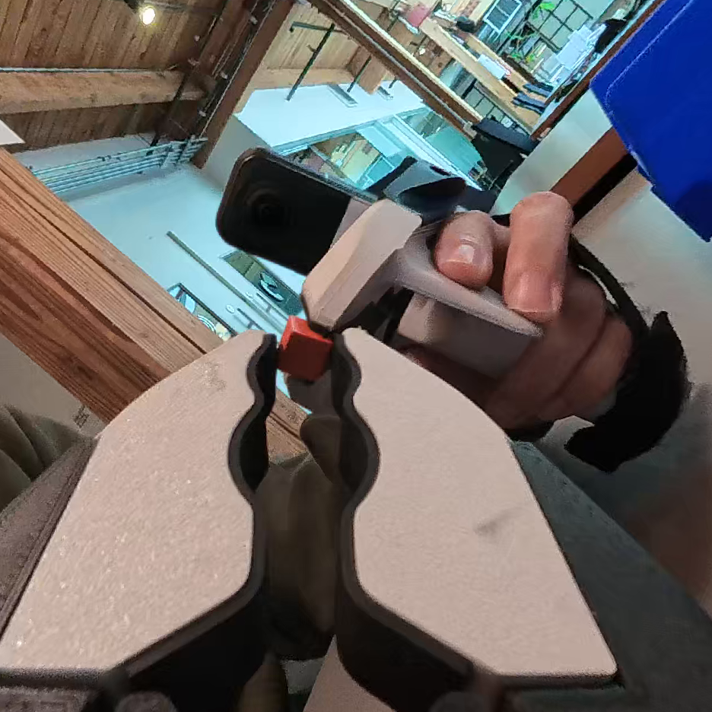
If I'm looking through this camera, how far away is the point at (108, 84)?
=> In this image, the depth of the point at (108, 84) is roughly 4.350 m.
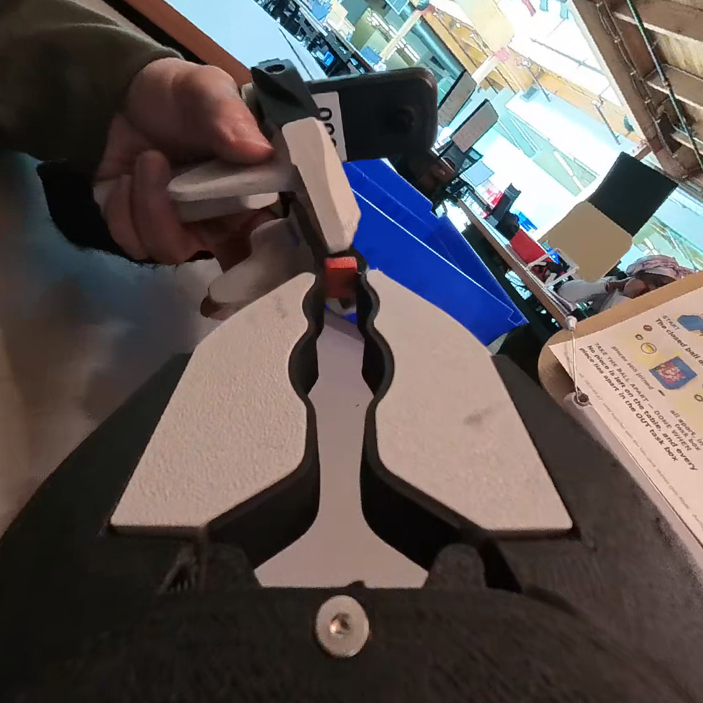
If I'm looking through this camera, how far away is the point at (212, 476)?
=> In this image, the depth of the point at (212, 476) is roughly 0.072 m.
